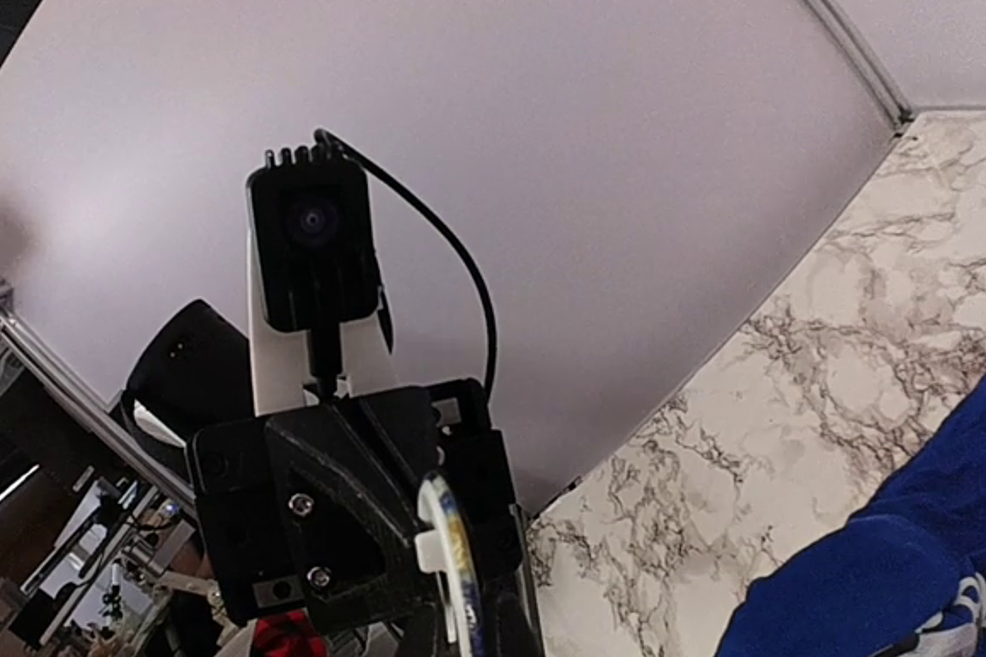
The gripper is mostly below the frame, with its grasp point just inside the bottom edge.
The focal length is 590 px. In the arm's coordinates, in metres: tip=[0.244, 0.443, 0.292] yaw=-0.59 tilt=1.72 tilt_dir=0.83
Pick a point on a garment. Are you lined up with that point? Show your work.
Garment: pixel (874, 639)
Spot straight below the gripper: below the picture
Offset right in the picture ≈ 0.054 m
Offset up in the picture ≈ 0.046 m
Picture right, in the arm's axes = (cos(yaw), sin(yaw)) = (cos(-0.59), sin(-0.59)) = (0.831, -0.556)
Picture up, in the arm's axes = (-sin(yaw), cos(yaw)) = (0.556, 0.831)
Move = offset right · picture right + offset up · picture up = 0.054 · (0.831, -0.556) + 0.046 · (0.556, 0.831) = (0.070, 0.008) m
New position = tip + move = (0.244, 0.443) + (0.070, 0.008) = (0.314, 0.451) m
Distance to move = √(0.070² + 0.008²) = 0.070 m
Lined up (within 0.02 m)? 0.070 ≥ 0.02, so no
